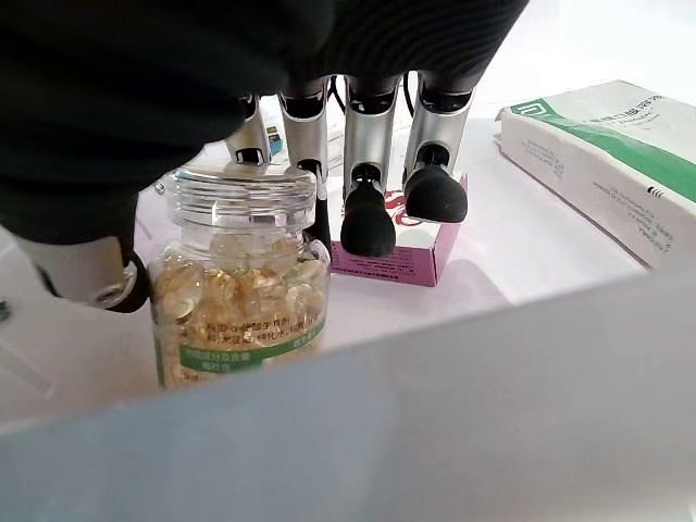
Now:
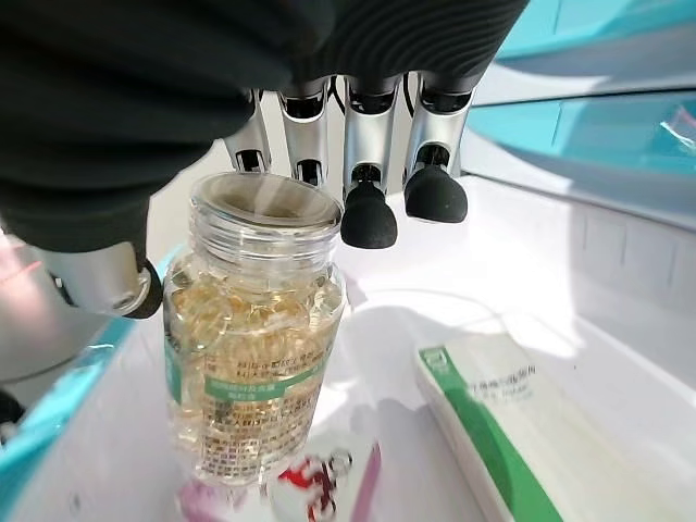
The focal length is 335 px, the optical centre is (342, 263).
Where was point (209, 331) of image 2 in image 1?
moved
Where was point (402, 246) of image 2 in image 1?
hidden
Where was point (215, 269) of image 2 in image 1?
moved
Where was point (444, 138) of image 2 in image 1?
on the gripper
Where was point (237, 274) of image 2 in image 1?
moved
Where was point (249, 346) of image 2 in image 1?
moved
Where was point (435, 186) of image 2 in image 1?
on the gripper
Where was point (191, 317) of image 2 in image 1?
moved
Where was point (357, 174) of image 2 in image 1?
on the gripper
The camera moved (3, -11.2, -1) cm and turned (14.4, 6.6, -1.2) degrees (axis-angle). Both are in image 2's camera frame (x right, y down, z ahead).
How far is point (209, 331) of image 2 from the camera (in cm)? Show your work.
Same point in image 1: it moved, so can't triangulate
Estimated depth: about 8.2 cm
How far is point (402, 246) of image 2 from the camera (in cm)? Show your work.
Same point in image 1: hidden, so can't triangulate
Estimated depth: about 46.1 cm
